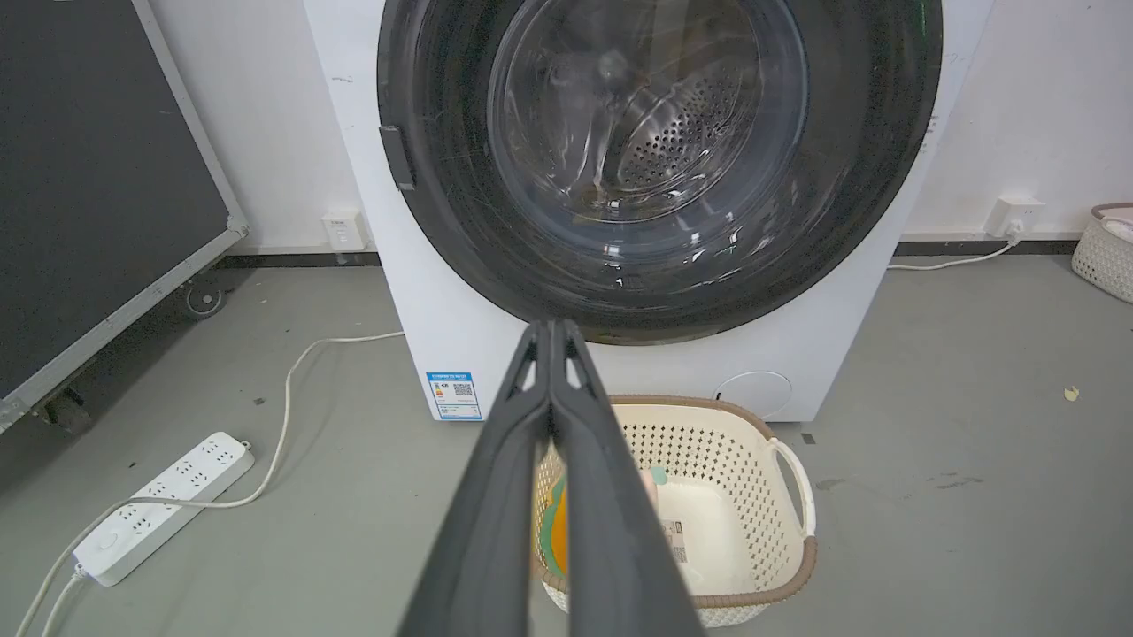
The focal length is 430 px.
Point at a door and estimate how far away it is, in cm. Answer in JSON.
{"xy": [443, 205], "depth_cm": 44.7}
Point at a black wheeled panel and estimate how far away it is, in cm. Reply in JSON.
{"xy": [88, 177], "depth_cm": 73.5}
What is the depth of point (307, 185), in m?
1.08
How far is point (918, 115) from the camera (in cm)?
35.2
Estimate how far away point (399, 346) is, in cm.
92.1
